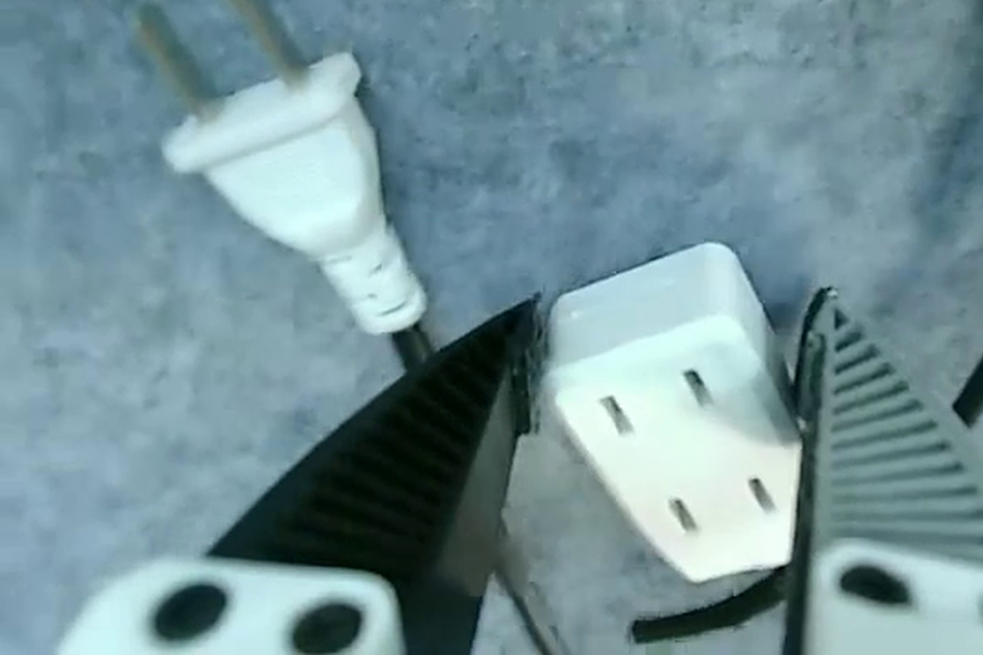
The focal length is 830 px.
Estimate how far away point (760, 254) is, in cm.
12.4
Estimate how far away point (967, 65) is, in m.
0.107
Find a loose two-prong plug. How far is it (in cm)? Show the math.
Location: (277, 162)
Opposite edges: (211, 185), (375, 137)
Size in pixels = √((375 − 211)² + (185 − 137)²) = 171 px
Actual size ≈ 2.3 cm
Depth = focal length × actual size ÷ size in pixels = 830 × 2.3 ÷ 171 = 11.2 cm
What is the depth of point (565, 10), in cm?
10.4
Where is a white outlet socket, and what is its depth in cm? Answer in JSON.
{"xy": [683, 415], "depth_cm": 12.1}
